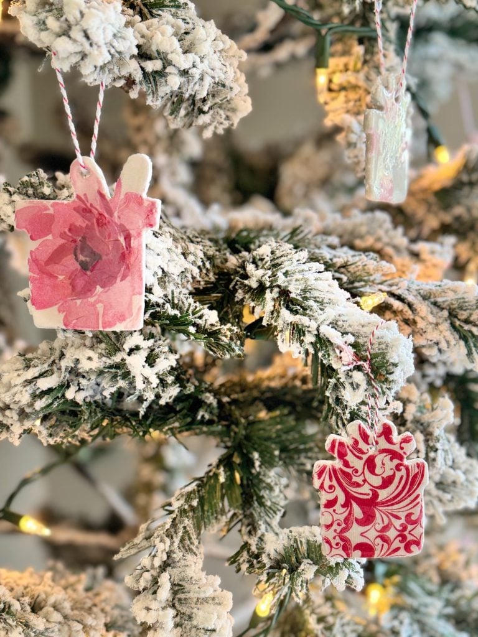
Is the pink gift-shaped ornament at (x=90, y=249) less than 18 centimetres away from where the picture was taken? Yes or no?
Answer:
no
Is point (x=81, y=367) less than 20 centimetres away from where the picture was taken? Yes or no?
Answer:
no
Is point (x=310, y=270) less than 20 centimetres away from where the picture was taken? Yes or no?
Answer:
no
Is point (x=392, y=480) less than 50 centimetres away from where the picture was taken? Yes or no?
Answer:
yes
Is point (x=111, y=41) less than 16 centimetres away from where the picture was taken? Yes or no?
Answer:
no
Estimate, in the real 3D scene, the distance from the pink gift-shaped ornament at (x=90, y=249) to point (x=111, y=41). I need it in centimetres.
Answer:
roughly 8.2 centimetres
